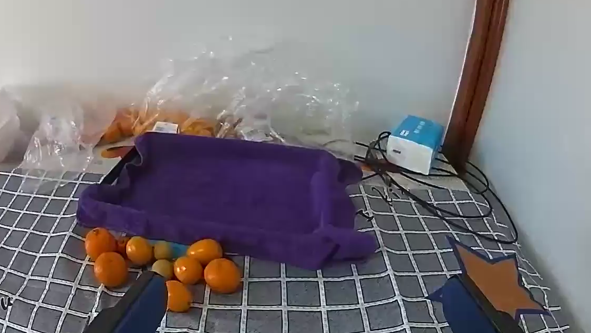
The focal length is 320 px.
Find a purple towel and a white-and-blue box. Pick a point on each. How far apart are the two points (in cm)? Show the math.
Purple towel: at (271, 201), depth ≈ 46.9 cm
White-and-blue box: at (414, 142), depth ≈ 56.5 cm
Difference across the image ≈ 26.7 cm
Depth difference = 56.5 - 46.9 = 9.6 cm
Straight-line distance = √(difference across the image² + depth difference²) = √(26.7² + 9.6²) = 28.4 cm
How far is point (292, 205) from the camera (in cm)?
46.6
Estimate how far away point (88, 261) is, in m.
0.33
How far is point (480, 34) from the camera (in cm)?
57.5
